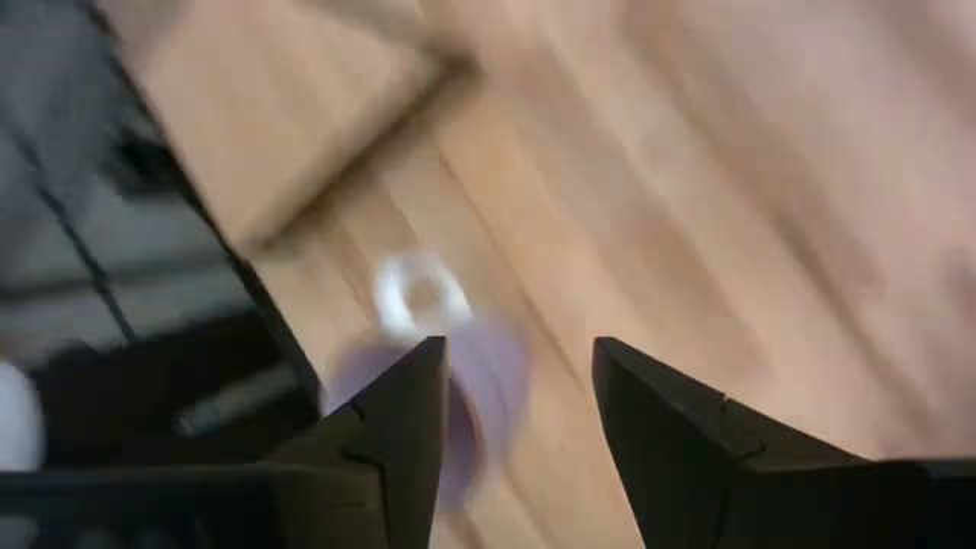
| wrist frame vert delta from the gripper's centerline to the purple mug at pixel (491, 372) | 6.8 centimeters down |
| side offset from the gripper to the purple mug at pixel (491, 372) | 0.8 centimeters left |
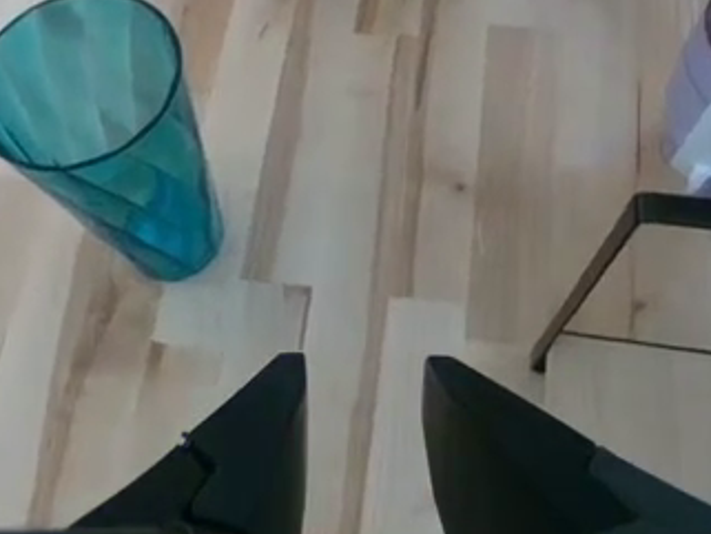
| side offset from the gripper to the tumbler at pixel (96, 118) | 11.9 centimeters left |
